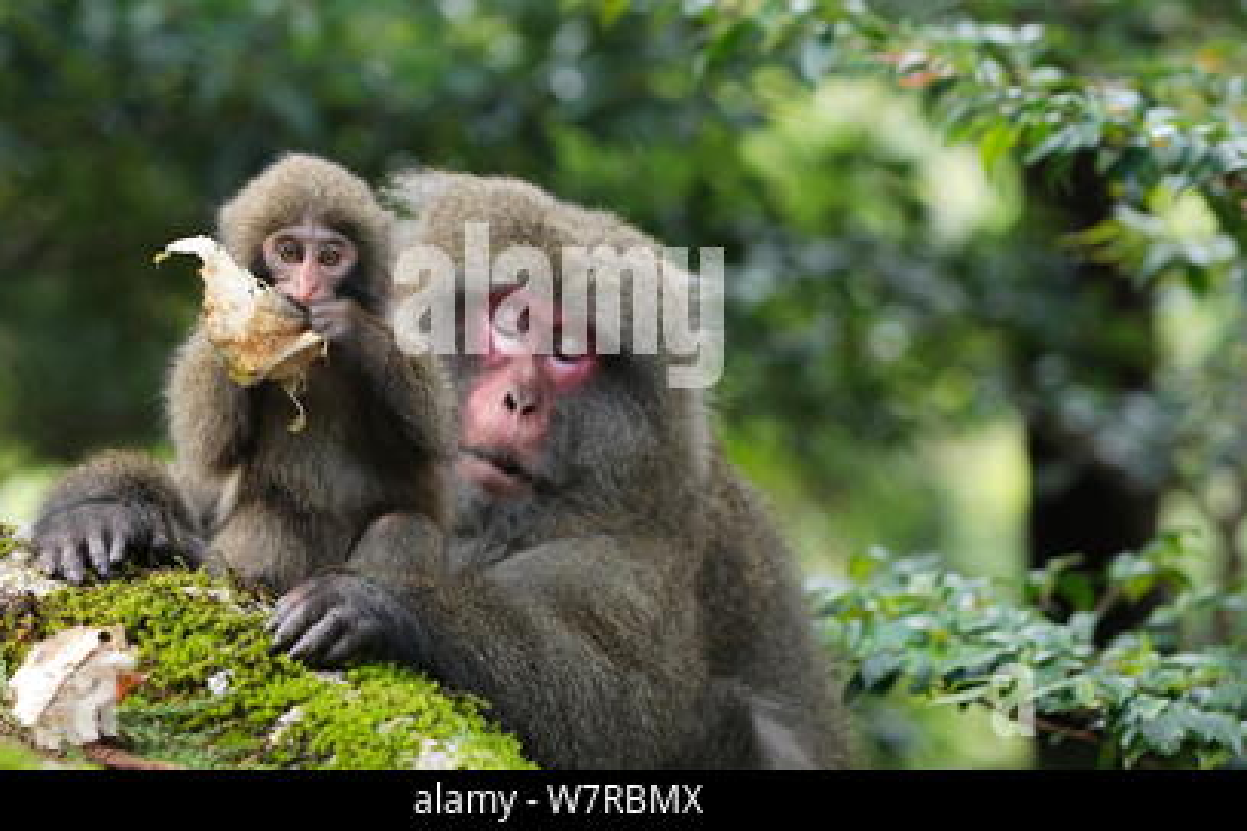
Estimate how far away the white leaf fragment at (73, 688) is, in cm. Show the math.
Endpoints: (11, 676), (133, 675)
Real size ≈ 26.7 cm
Size in the image = √((133 − 11)² + (676 − 675)²) = 122 px
Focal length ≈ 1820 px
Distance from the camera = focal length × real size / size in the image = 1820 × 26.7 / 122 = 398.3 cm
